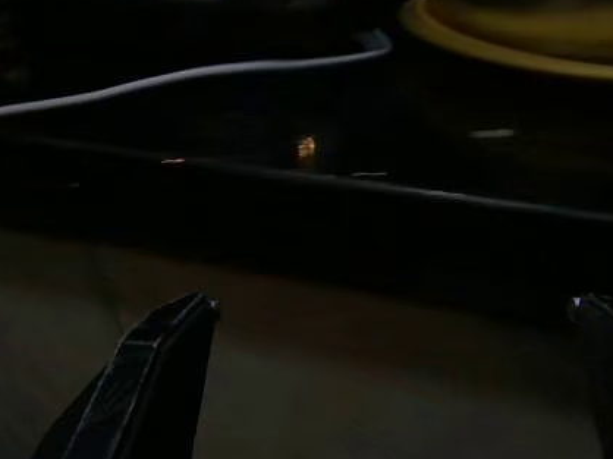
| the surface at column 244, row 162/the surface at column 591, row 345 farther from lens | the surface at column 244, row 162 |
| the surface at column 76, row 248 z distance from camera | 12.5in |
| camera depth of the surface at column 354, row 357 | 11.0in |
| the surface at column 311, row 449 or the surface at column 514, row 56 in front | the surface at column 514, row 56 |
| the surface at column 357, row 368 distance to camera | 11.1in |
